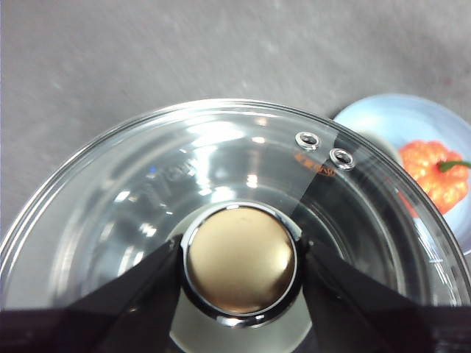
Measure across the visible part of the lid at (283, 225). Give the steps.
Physical size ≈ 20.6 cm
Opposite edges: (13, 225), (445, 225)
Size in the image = 445 − 13 = 432 px
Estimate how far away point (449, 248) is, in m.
0.163
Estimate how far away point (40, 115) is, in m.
0.418
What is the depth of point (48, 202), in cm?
16.2
